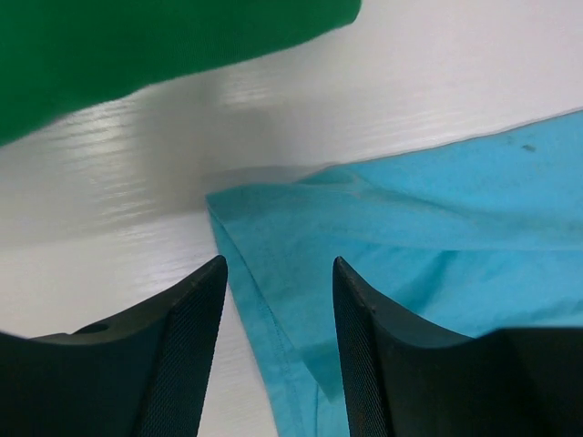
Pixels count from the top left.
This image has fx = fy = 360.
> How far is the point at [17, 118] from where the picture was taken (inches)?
It's roughly 4.6 in from the lens.
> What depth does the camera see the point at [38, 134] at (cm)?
Looks like 14.4 cm.
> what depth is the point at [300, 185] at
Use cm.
The point at [300, 185] sits about 18.0 cm away.
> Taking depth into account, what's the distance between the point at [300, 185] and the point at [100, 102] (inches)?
3.7 in or so.
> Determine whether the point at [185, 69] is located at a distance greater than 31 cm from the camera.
no
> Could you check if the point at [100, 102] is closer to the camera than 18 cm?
yes
